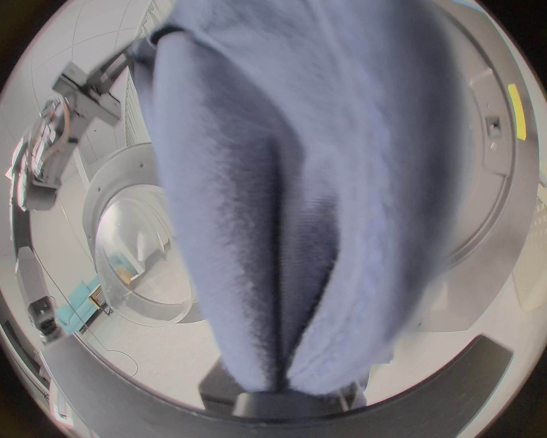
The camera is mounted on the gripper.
Q: I'm trying to tell which is farther from the camera, the spot at pixel (143, 154) or the spot at pixel (149, 305).
A: spot at pixel (149, 305)
Q: What is the true 3D distance from the spot at pixel (143, 154) to the spot at pixel (149, 305)? Give it in cm.
A: 34.8
Q: the camera and the spot at pixel (163, 303) more than 21 cm apart? (Y/N)
A: Y
